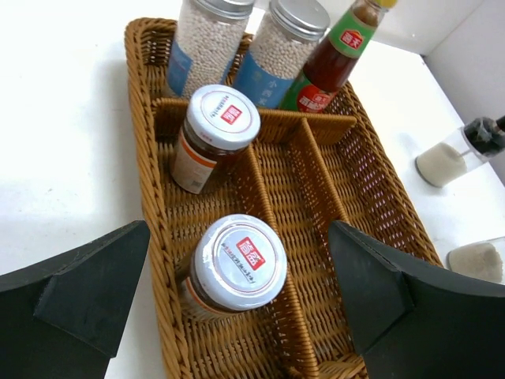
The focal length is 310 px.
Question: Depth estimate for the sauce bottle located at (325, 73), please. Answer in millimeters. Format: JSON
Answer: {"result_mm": 330}

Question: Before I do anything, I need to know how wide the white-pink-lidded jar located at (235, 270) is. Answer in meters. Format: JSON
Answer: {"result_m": 0.077}

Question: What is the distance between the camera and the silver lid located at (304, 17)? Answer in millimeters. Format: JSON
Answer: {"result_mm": 267}

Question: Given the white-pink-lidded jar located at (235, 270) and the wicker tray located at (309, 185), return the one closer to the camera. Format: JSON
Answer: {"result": "white-pink-lidded jar"}

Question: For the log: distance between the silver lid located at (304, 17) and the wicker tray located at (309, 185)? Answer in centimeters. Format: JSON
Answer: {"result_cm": 16.9}

